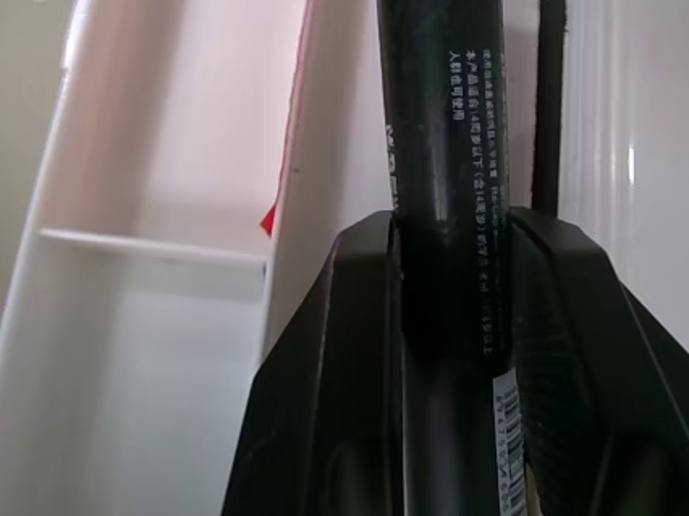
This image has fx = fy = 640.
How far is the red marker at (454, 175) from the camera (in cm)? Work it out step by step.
Actual size ~ 1.7 cm
Endpoints: (390, 178), (506, 173)
Apparent size = sqrt((506 - 390)**2 + (178 - 173)**2) = 116 px
Distance from the camera = focal length * actual size / apparent size = 640 * 1.7 / 116 = 9.4 cm
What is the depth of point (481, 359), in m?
0.091
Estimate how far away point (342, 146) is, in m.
0.119
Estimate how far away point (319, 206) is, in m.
0.115
